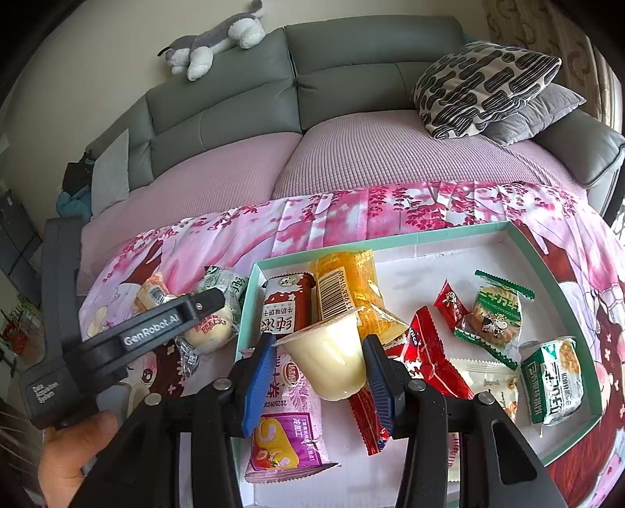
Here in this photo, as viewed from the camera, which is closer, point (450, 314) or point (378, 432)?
point (378, 432)

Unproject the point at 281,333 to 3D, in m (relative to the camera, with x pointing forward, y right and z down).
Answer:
(0.184, -0.028, 0.045)

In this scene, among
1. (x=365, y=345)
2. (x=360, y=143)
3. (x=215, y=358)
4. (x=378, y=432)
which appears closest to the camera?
(x=365, y=345)

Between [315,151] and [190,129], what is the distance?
28.35 inches

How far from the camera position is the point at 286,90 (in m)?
0.731

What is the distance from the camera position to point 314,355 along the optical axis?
4.09 inches

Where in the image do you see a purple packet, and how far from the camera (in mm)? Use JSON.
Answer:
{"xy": [288, 430], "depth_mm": 124}

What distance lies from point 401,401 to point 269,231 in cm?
28.8

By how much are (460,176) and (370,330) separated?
335mm

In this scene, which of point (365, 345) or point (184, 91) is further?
point (184, 91)

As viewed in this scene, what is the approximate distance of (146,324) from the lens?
9.7cm

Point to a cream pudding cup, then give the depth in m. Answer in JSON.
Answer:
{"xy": [332, 361], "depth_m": 0.105}

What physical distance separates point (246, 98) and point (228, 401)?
1.049 meters

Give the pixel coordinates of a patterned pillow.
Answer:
(480, 83)

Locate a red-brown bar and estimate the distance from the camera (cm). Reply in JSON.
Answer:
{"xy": [287, 304], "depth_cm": 20.2}

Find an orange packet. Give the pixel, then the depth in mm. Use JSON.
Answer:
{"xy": [348, 281], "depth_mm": 171}

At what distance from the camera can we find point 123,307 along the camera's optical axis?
0.931 ft

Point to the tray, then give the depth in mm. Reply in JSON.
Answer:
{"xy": [429, 236], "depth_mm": 220}

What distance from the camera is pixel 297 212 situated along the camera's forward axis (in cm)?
34.1

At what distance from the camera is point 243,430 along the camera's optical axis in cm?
6.2

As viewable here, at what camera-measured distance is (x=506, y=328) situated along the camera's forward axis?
140mm

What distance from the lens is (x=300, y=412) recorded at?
133 mm

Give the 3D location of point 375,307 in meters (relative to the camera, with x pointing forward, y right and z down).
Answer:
(0.160, 0.040, 0.022)
